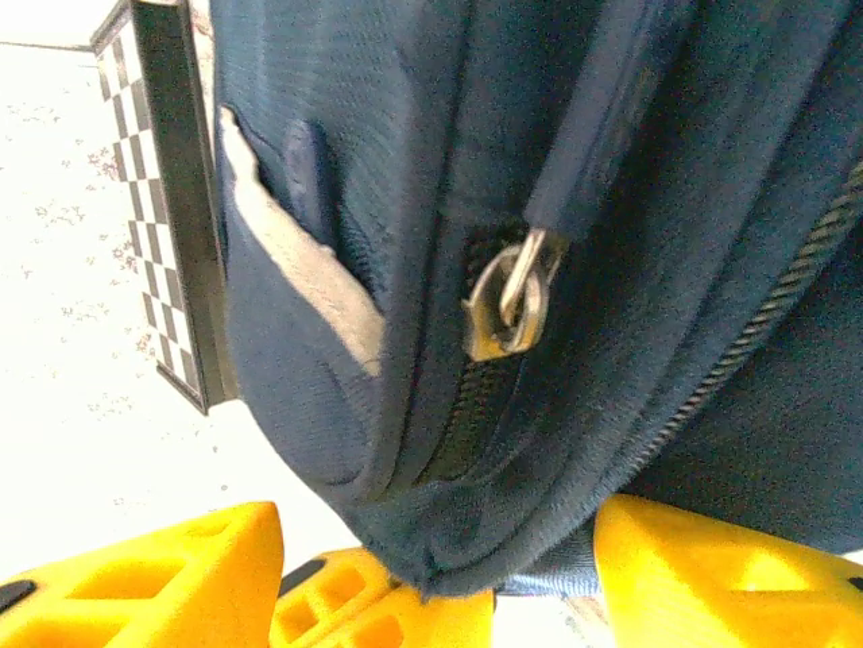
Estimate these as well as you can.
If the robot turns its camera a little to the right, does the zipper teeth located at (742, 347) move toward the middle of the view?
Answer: yes
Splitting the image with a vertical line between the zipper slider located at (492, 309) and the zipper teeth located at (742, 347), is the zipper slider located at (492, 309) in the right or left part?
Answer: left
